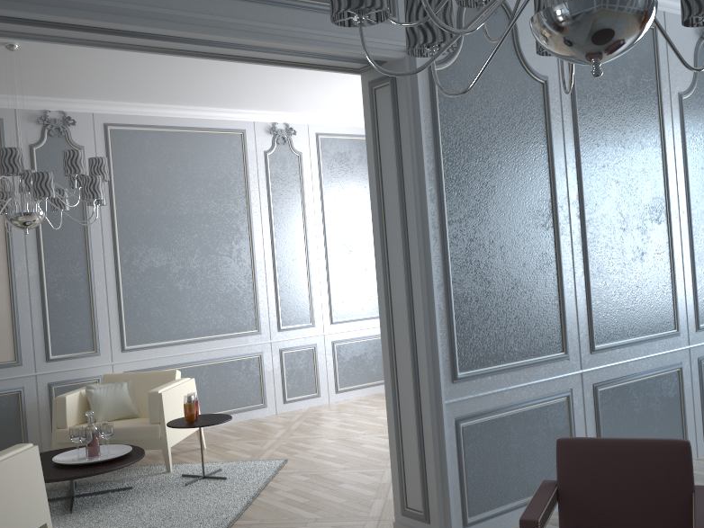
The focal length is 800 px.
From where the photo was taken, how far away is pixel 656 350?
453cm

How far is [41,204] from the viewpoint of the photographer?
6077 millimetres

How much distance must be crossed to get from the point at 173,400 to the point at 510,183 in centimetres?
294

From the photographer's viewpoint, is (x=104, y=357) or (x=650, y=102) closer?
(x=650, y=102)

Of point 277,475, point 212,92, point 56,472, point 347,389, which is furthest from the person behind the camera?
point 347,389

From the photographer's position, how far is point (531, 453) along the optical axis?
3.86 metres

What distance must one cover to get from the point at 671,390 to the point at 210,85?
12.8 ft

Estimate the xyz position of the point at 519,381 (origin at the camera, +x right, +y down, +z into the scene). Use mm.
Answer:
(808, 567, 3836)

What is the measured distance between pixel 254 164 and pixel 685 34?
3772 millimetres

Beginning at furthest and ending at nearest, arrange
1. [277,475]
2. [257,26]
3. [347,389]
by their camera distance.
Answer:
[347,389] → [277,475] → [257,26]

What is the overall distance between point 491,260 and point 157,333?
12.0 ft

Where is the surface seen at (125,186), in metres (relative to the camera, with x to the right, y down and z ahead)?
(-1.84, -0.63, 6.48)

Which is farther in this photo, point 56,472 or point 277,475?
point 277,475

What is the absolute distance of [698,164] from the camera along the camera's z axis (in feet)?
16.0

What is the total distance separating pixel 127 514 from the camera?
4.45m

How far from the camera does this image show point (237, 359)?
701cm

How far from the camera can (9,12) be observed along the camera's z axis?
2533 millimetres

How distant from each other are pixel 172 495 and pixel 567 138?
3050 mm

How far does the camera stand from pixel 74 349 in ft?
20.3

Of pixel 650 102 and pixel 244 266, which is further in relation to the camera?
pixel 244 266

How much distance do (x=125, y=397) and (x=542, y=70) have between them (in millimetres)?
3677

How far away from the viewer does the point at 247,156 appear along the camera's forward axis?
717cm

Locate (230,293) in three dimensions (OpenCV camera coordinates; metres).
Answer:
(-1.07, 0.26, 7.00)
